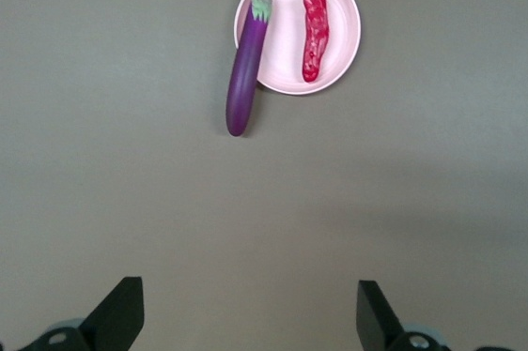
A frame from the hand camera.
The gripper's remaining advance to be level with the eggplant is sixteen inches.
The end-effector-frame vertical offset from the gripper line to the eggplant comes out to seven inches up.
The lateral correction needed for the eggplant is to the left.
